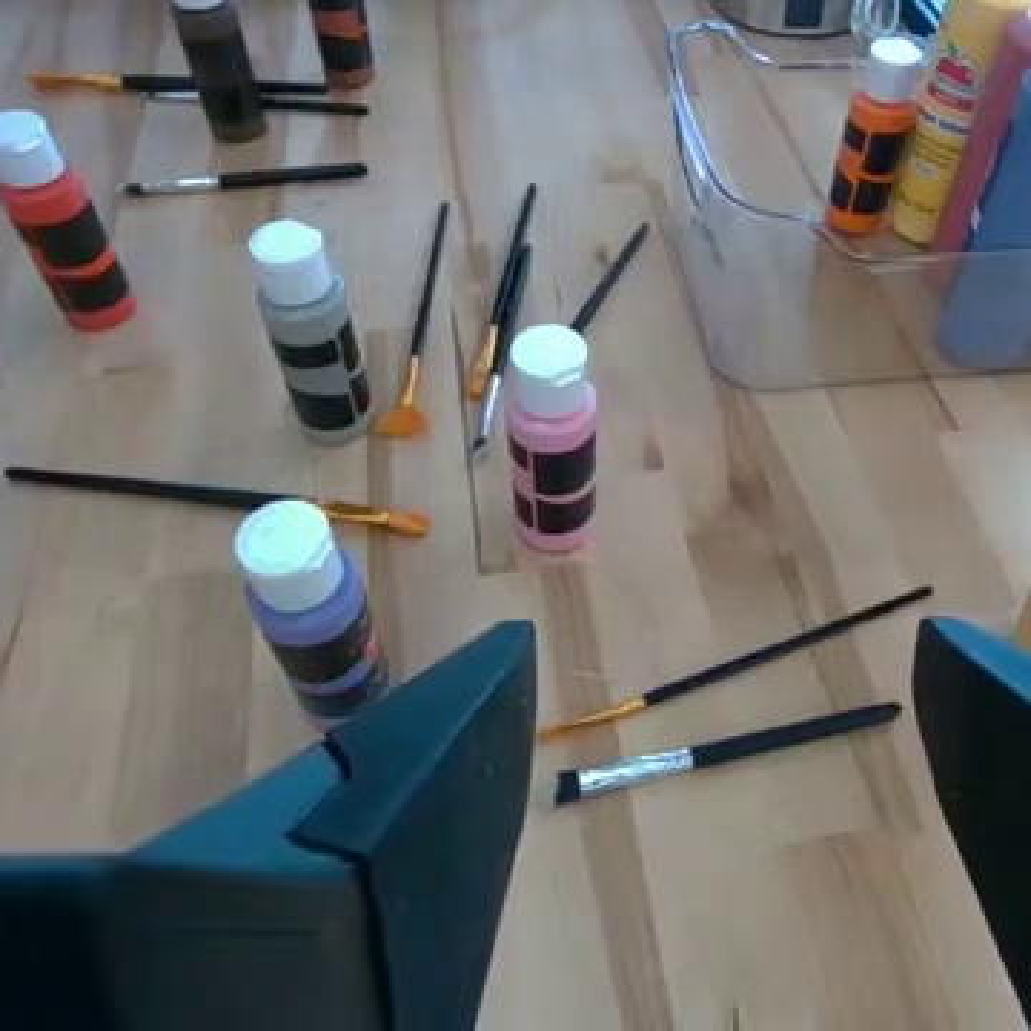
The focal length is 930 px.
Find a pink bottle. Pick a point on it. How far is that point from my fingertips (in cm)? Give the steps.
Where the fingertips would meet: pixel (748, 667), depth ≈ 10.9 cm
Pink bottle: pixel (551, 433), depth ≈ 33.2 cm
Forward = object depth - fingertip depth = 33.2 - 10.9 = 22.3 cm
Right of the fingertips ≈ -4.9 cm
Down from the fingertips ≈ -4.5 cm
Straight-line distance = sqrt(forward^2 + right^2 + down^2) = sqrt(22.3^2 + (-4.9)^2 + (-4.5)^2) = 23.3 cm
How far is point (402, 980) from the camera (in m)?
0.065
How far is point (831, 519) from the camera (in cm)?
40.9
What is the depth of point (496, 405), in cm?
43.6
